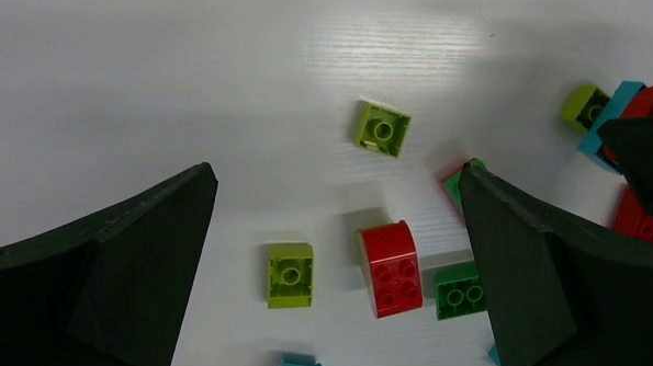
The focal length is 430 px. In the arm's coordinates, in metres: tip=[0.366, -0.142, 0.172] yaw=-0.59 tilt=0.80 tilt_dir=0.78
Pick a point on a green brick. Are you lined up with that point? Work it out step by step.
Green brick: at (289, 259)
Going straight down, the gripper lands at: (300, 126)
Gap right in the image ≈ -0.011 m
Gap up in the image ≈ -0.093 m
Image right, in the arm's axes = (cos(yaw), sin(yaw)) = (cos(-0.59), sin(-0.59)) = (0.831, -0.556)
Image up, in the arm's axes = (-sin(yaw), cos(yaw)) = (0.556, 0.831)
Move = gap right · image right + gap up · image up = -0.011 · (0.831, -0.556) + (-0.093) · (0.556, 0.831) = (-0.061, -0.071) m
New position = tip + move = (0.366, -0.142) + (-0.061, -0.071) = (0.305, -0.213) m
Length of the move = √((-0.061)² + (-0.071)²) = 0.094 m
Lined up (within 0.02 m)? 0.094 ≥ 0.02, so no
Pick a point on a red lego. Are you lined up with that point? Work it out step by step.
Red lego: at (389, 244)
Going straight down, the gripper lands at: (300, 126)
Gap right in the image ≈ 0.052 m
Gap up in the image ≈ -0.075 m
Image right, in the arm's axes = (cos(yaw), sin(yaw)) = (cos(-0.59), sin(-0.59)) = (0.831, -0.556)
Image up, in the arm's axes = (-sin(yaw), cos(yaw)) = (0.556, 0.831)
Move = gap right · image right + gap up · image up = 0.052 · (0.831, -0.556) + (-0.075) · (0.556, 0.831) = (0.002, -0.091) m
New position = tip + move = (0.366, -0.142) + (0.002, -0.091) = (0.368, -0.233) m
Length of the move = √(0.002² + (-0.091)²) = 0.091 m
Lined up (within 0.02 m)? 0.091 ≥ 0.02, so no
